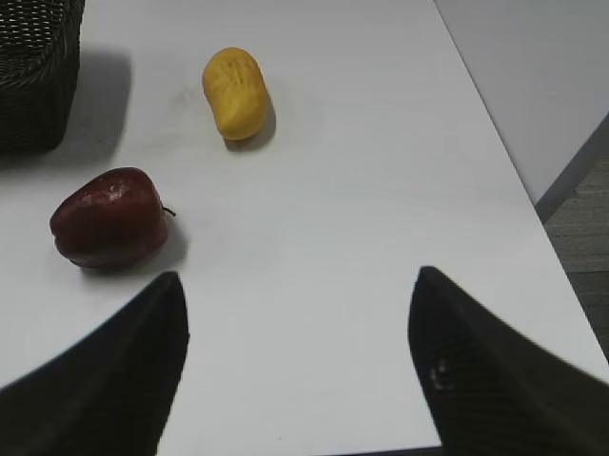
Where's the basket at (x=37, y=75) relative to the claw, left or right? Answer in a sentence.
The lateral correction needed for the basket at (x=37, y=75) is to the left.
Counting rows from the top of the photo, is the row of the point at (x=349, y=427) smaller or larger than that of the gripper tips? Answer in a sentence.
The row number is larger for the point at (x=349, y=427).
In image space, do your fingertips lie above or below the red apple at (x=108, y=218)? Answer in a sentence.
In the photo, the fingertips are below the red apple at (x=108, y=218).
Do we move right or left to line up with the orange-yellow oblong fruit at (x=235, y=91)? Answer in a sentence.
Measured against the claw, the orange-yellow oblong fruit at (x=235, y=91) lies left.
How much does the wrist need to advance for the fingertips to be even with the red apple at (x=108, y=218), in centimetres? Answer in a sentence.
Along where the gripper points, the separation between its tips and the red apple at (x=108, y=218) is 20.6 centimetres.
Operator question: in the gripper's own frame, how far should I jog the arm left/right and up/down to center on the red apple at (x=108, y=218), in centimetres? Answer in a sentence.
The in-plane displacement from the gripper axis to the red apple at (x=108, y=218) amounts to 13.5 centimetres to the left and 7.0 centimetres down.
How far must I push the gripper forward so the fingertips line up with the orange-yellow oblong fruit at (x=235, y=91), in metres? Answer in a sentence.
The gripper's remaining advance to be level with the orange-yellow oblong fruit at (x=235, y=91) is 0.350 metres.
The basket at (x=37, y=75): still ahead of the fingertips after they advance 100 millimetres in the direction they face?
Yes.
